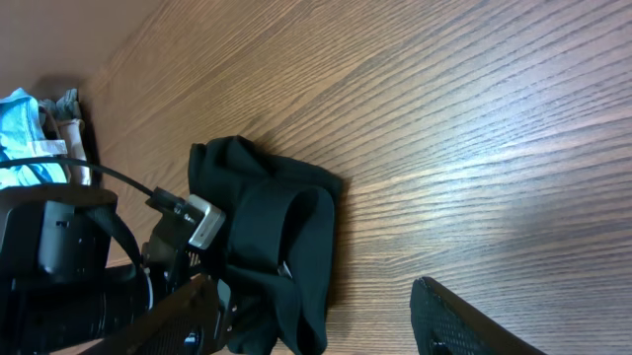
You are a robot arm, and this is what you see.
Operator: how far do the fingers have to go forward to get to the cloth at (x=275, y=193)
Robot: around 8.5 inches
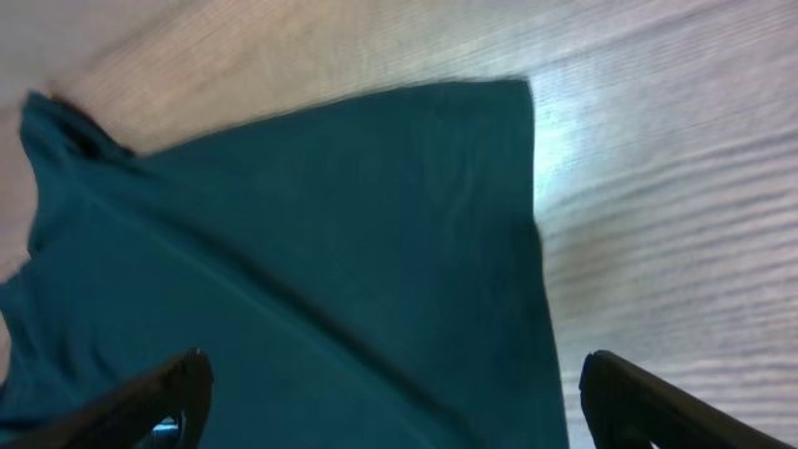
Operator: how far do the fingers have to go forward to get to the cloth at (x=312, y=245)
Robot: around 8.7 inches
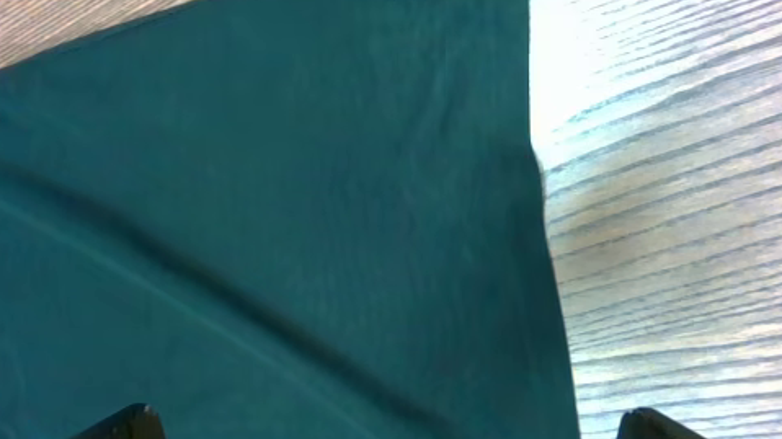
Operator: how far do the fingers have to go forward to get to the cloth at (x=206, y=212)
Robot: around 8.6 inches
